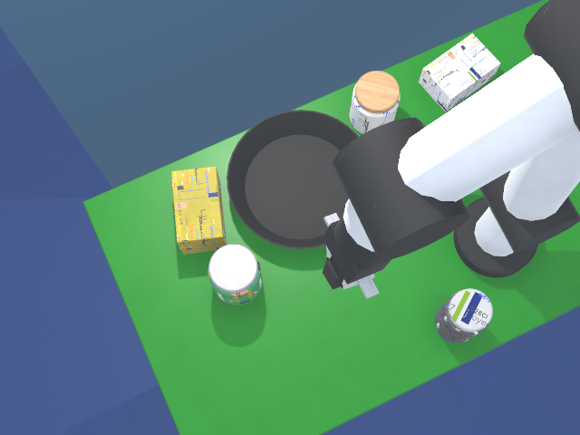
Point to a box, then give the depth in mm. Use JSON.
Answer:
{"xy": [459, 72], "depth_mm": 1268}

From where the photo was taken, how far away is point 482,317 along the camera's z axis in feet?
3.552

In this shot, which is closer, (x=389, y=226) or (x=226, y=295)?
(x=389, y=226)

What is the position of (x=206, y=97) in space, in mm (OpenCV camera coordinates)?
(-211, -302, 1900)

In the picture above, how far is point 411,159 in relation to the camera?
69.8 cm

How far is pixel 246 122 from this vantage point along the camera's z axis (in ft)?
7.043

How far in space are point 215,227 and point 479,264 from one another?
419mm

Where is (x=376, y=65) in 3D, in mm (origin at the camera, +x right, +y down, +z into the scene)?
(251, -441, 2195)

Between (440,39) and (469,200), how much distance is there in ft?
3.628

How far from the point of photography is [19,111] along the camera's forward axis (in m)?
2.296

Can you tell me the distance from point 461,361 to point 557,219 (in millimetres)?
302

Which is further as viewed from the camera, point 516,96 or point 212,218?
point 212,218

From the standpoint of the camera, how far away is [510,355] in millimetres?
2070

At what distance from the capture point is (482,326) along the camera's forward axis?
42.48 inches

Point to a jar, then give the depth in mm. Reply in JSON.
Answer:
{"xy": [374, 101], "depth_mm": 1199}

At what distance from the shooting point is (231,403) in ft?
3.811

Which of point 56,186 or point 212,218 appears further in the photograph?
point 56,186

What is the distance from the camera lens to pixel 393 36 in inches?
81.58

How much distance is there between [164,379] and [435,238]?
57.7cm
